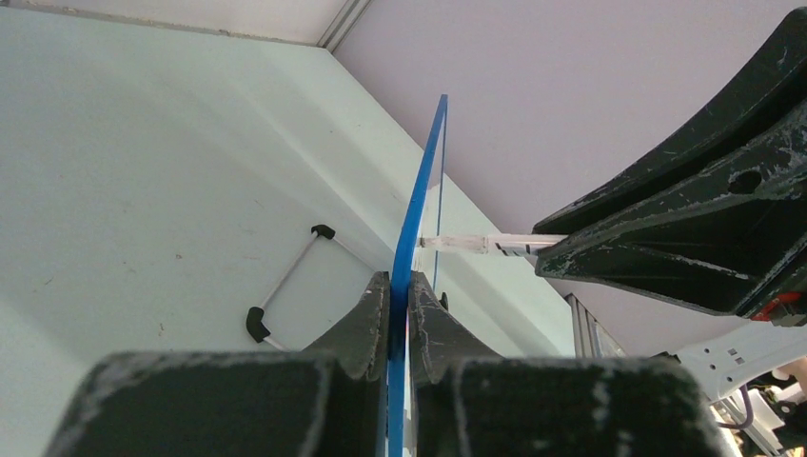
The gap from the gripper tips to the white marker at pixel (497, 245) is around 55 mm.
